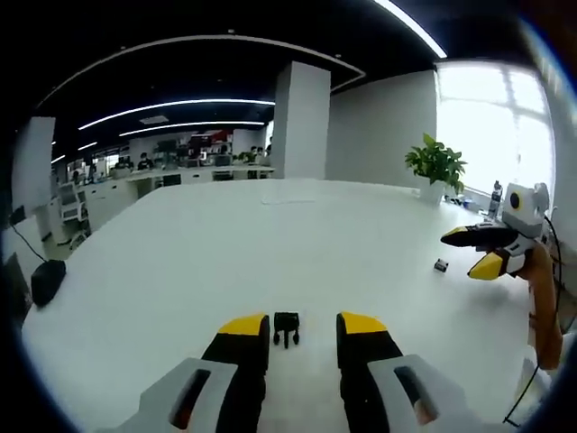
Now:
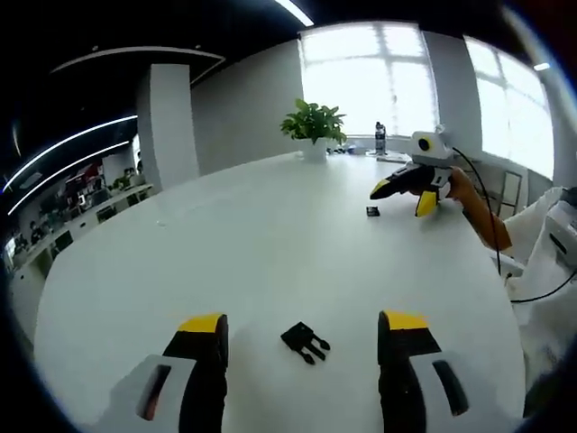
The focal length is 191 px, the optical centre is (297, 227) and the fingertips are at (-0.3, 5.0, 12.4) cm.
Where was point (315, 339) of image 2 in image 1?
[294, 331]
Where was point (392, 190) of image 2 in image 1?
[467, 242]
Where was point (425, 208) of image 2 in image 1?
[483, 270]
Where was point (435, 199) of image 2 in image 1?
[499, 266]
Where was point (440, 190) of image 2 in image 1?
[510, 260]
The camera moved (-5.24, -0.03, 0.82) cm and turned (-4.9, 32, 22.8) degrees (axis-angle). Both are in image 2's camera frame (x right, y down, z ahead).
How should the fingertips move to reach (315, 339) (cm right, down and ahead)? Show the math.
In image 1: (294, 331)
Lens distortion: noticeable, but triangulation still works here
Without the rotation = (294, 331) rotated by (4.9, -32, -22.8) degrees = (225, 336)
Disparity in x = 225 - 315 = -90 px
Pixels from centre = 225 - 297 = -72 px
Depth = (focal length * move right - pixels from centre * move ahead) / disparity = (191 * (-5.24) - (-72) * 0.82) / (-90) = (-1000.84 - (-59.04)) / (-90) = -941.8 / (-90) = 10.5 cm
Right of the camera: about 1.1 cm
Down from the camera: about 7.0 cm
From the fingertips = (right, down, depth) - fingertips = (1.1, 7.0, 10.5) - (-0.3, 5.0, 12.4) = (1.4, 2.0, -1.9) cm
Is that point where the fingertips would close? no
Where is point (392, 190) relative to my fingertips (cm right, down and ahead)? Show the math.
In image 1: (467, 242)
Lens distortion: too large to triangulate
Depth: about 29.7 cm
Right of the camera: about 16.5 cm
Down from the camera: about -6.4 cm
From the fingertips = (right, down, depth) - fingertips = (16.5, -6.4, 29.7) - (-0.3, 5.0, 12.4) = (16.8, -11.4, 17.3) cm
Is that point where the fingertips would close? no
